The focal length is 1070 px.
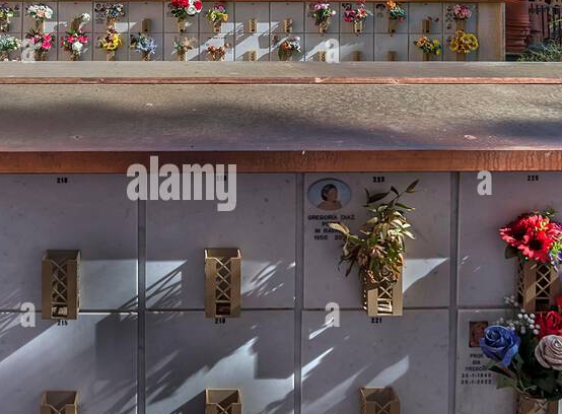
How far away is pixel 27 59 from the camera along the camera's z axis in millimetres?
7893

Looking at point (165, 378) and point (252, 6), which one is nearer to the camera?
point (165, 378)

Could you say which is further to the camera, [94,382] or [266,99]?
[266,99]

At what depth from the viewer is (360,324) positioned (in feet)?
8.12

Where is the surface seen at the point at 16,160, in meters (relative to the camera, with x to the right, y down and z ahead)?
(-0.56, -0.10, 2.23)

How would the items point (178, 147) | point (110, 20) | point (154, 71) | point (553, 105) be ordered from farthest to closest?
point (110, 20)
point (154, 71)
point (553, 105)
point (178, 147)

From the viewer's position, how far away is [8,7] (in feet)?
25.6

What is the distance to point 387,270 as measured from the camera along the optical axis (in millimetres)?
2339

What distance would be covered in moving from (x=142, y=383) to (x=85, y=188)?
1.53ft

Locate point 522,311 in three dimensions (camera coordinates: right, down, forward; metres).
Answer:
(0.54, 0.23, 2.46)

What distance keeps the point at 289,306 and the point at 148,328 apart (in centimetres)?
33

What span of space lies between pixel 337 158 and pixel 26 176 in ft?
2.25

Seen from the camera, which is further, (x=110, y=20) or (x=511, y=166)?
(x=110, y=20)

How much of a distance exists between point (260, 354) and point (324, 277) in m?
0.23

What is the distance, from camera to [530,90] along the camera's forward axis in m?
3.50

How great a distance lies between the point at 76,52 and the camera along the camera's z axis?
7.92 metres

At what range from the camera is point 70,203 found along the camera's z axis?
7.73 feet

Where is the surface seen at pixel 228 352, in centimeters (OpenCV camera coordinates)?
(-12, 33, 244)

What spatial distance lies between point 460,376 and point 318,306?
37 cm

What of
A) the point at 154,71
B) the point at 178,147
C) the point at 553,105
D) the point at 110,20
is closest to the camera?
the point at 178,147

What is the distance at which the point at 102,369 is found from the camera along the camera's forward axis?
7.92 feet

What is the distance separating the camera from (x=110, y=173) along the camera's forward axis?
230 centimetres

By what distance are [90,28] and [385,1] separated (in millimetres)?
2312
